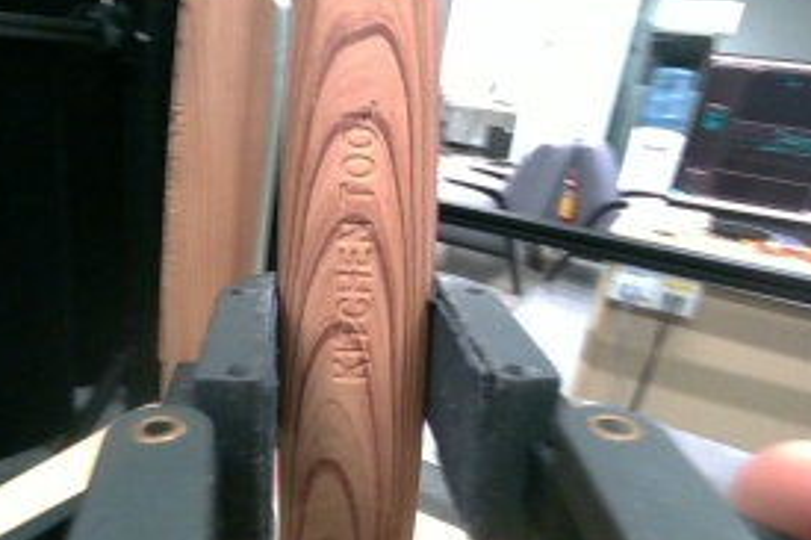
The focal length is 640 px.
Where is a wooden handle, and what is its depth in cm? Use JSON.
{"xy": [361, 113], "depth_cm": 9.4}
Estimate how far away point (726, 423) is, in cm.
140.6
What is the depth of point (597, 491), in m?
0.063
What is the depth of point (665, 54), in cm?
406.6
